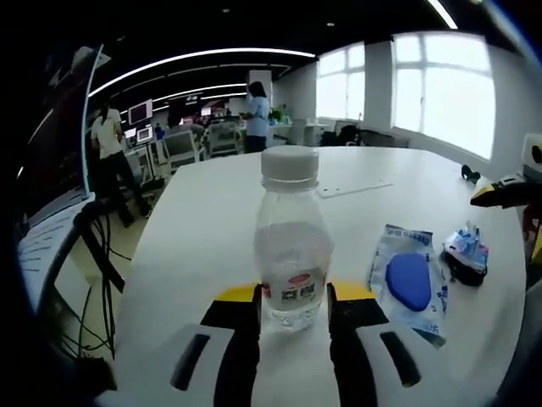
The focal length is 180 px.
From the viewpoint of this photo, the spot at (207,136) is 245.2 cm away.
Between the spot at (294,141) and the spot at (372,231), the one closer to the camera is the spot at (372,231).
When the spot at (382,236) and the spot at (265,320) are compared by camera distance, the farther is the spot at (382,236).
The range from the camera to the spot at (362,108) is 284.0 cm.
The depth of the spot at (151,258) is 24.5 cm.
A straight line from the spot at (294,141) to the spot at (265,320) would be 214.3 cm long.
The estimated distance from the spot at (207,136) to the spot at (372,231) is 281.7 cm.
